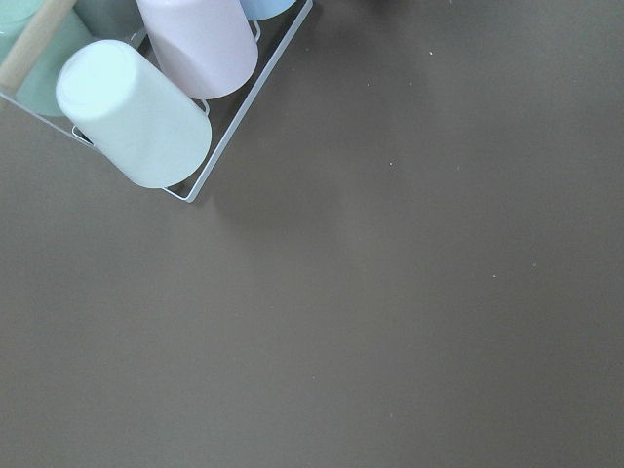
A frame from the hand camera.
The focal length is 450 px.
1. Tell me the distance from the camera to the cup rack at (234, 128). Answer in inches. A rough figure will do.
17
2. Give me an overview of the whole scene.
A plain grey-brown surface fills most of the view, with only a few tiny specks on it. In the upper left corner, a metal wire rack holds upside-down cups in pale colours, and a light wooden bar runs above them.
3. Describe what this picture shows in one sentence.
Several pastel-coloured cups sit upside down in a metal rack with a wooden handle, at the corner of a plain dark surface.
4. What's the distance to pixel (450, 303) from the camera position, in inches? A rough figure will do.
16
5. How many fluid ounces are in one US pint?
16 fluid ounces
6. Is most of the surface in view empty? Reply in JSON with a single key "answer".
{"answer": "yes"}
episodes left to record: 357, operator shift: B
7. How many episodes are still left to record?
There are 357 episodes left to record.
